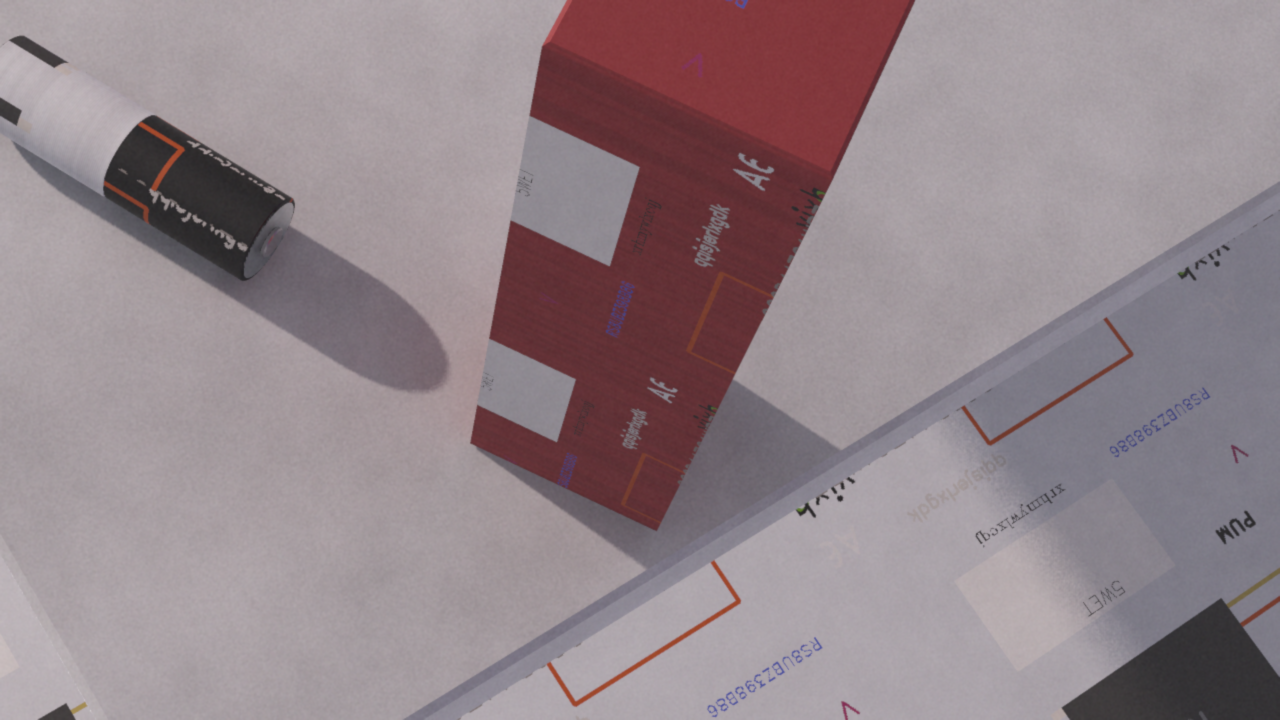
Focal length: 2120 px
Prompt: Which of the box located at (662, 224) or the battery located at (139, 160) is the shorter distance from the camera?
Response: the box

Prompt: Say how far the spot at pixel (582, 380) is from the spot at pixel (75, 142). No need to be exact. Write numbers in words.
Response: thirteen centimetres

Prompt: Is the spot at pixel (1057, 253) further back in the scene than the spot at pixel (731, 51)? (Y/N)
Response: Y

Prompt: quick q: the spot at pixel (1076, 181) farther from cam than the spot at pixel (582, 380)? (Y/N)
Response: Y

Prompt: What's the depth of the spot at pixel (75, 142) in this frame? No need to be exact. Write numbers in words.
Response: forty-five centimetres

